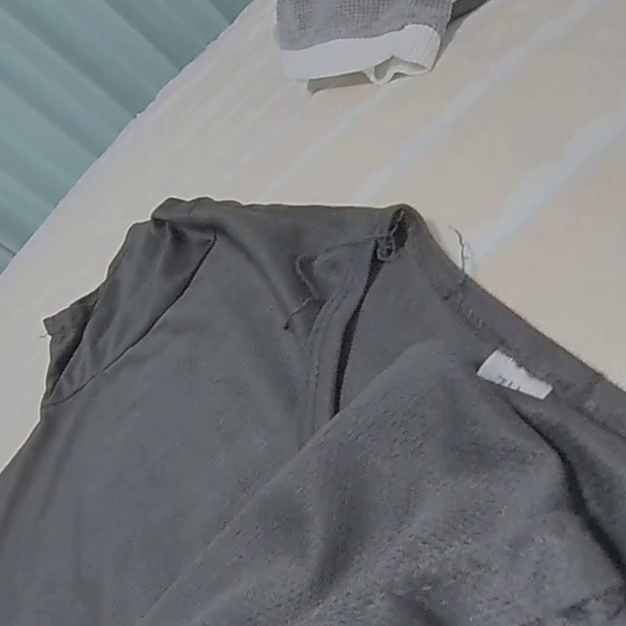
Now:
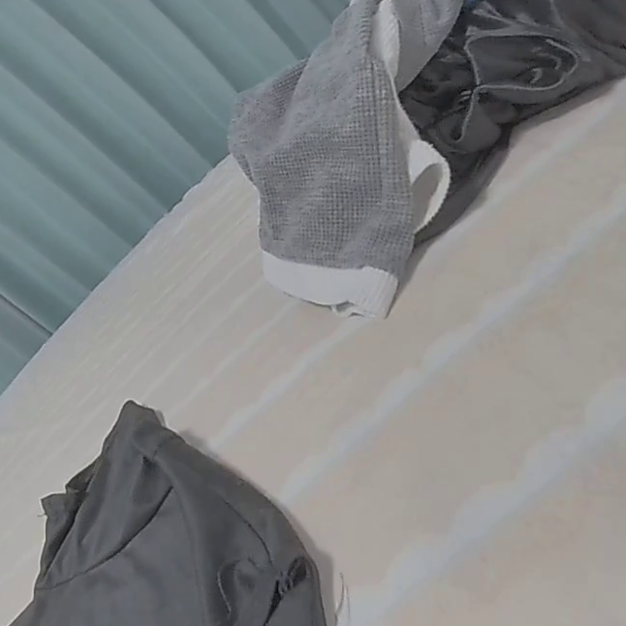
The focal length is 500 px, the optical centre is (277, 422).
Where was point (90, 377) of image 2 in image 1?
[78, 246]
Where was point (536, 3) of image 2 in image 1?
out of view
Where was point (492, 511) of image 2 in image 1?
[604, 131]
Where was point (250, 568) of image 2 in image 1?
[334, 252]
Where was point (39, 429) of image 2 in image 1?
[22, 311]
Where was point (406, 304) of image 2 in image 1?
[452, 55]
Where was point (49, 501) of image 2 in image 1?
[54, 321]
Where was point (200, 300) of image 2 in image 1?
[203, 138]
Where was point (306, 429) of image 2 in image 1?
[367, 154]
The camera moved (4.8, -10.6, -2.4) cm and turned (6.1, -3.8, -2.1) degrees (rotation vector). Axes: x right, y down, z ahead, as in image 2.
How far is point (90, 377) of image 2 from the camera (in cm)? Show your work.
Match in image 1: (78, 246)
Lens distortion: too large to triangulate
Depth by eye ≈ 65.5 cm
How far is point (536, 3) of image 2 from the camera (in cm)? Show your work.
Match in image 1: out of view, so can't triangulate
Depth by eye ≈ 22.6 cm
